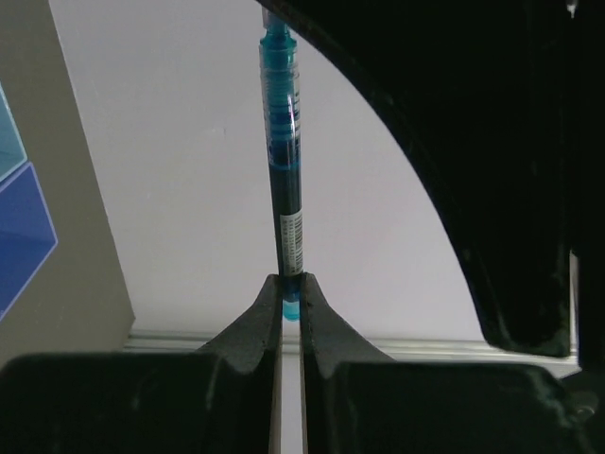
Find which of the spot at pixel x=274, y=139 and the spot at pixel x=83, y=86 lies farther from the camera.
Answer: The spot at pixel x=83, y=86
Of the spot at pixel x=320, y=198 and the spot at pixel x=353, y=338, which is a longer way from the camera?
Answer: The spot at pixel x=320, y=198
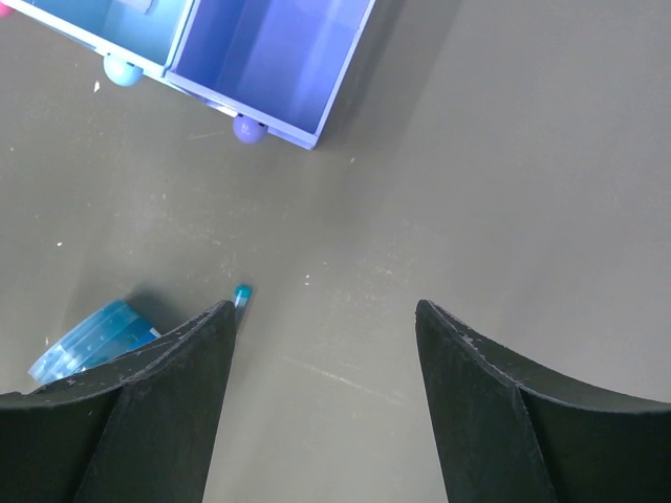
Find which of the spot at pixel x=539, y=484 and the spot at pixel x=481, y=328 lies farther from the camera.
Answer: The spot at pixel x=481, y=328
Of the spot at pixel x=252, y=462 and the spot at pixel x=617, y=92, which is a longer way from the camera?
Answer: The spot at pixel x=252, y=462
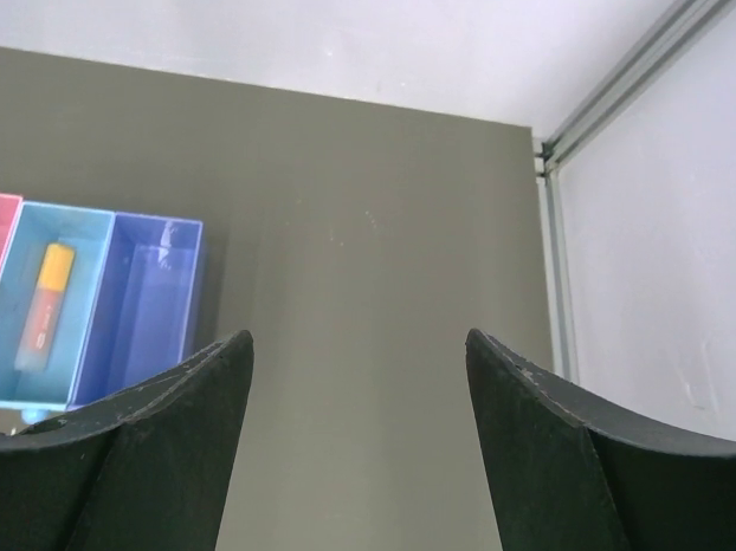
Find which of the spot at pixel x=677, y=283 and the spot at pixel x=426, y=95 lies farther from the camera.
Answer: The spot at pixel x=426, y=95
